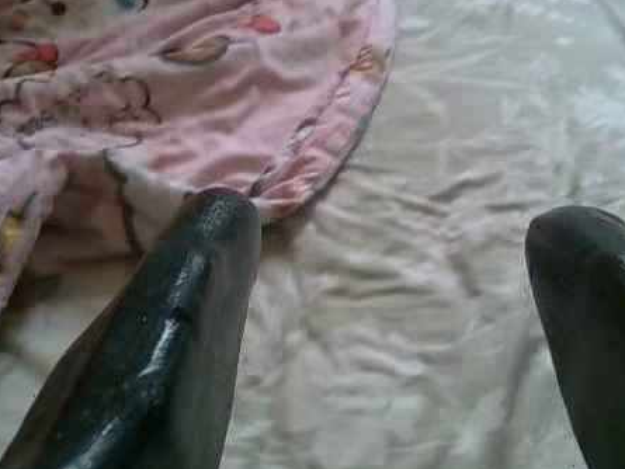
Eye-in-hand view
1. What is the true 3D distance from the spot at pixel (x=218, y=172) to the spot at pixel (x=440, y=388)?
11.2 inches.
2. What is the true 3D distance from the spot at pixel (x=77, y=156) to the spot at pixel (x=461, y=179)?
14.1 inches.
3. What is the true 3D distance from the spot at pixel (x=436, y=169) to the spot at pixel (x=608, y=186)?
7.0 inches.
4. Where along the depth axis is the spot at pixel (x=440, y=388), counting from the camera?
16.3 inches.
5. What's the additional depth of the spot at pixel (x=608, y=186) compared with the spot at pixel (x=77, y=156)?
3.4 inches.
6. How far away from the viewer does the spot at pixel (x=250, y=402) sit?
16.3 inches.
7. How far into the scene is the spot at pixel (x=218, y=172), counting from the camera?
21.5 inches.
